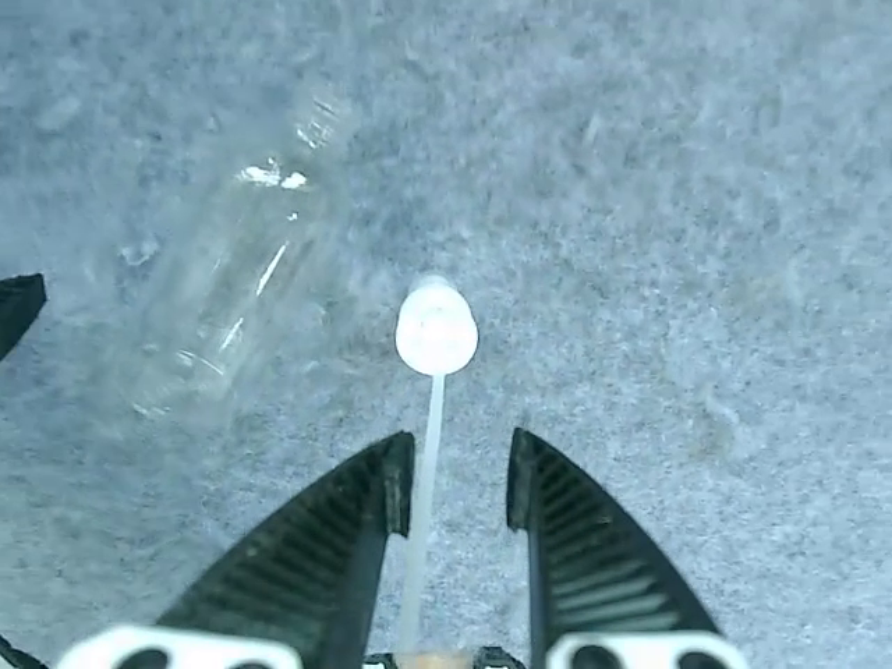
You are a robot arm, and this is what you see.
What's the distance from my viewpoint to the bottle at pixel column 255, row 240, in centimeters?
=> Approximately 21.0 cm.
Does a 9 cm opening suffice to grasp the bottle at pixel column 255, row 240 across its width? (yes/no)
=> yes
